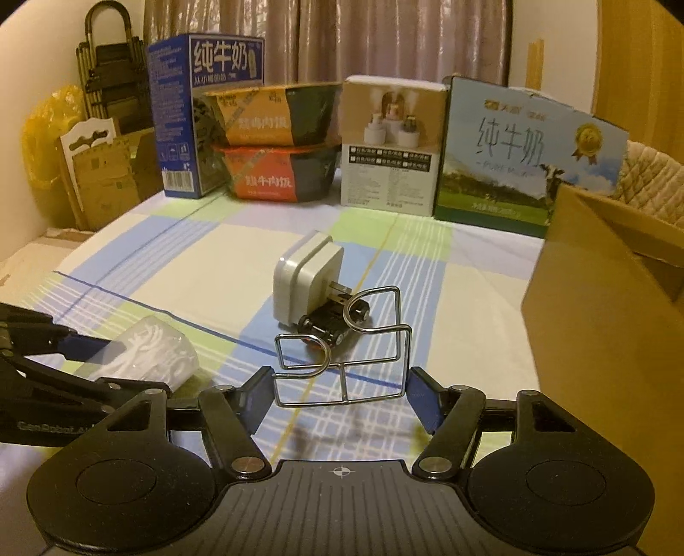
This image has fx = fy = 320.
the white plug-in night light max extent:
6.9cm
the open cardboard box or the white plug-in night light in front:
the open cardboard box
